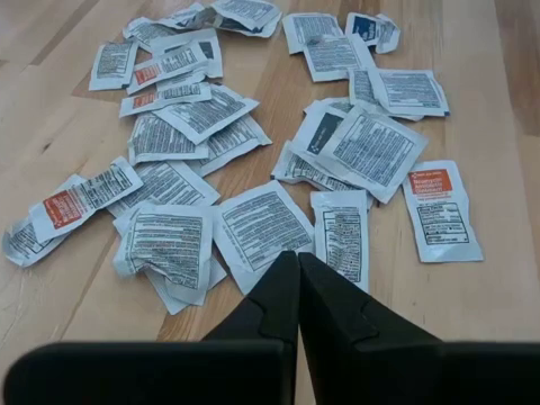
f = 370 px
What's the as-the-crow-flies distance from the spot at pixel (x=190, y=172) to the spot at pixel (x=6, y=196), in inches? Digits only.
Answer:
4.4
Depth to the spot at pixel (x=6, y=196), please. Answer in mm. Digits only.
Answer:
212
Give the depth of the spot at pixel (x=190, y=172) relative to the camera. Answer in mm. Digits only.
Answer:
214
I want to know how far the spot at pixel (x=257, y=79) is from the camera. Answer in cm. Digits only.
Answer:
26.9
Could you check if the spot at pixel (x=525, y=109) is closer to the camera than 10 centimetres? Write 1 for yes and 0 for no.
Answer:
0
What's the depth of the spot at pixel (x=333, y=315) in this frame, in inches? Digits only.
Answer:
2.7
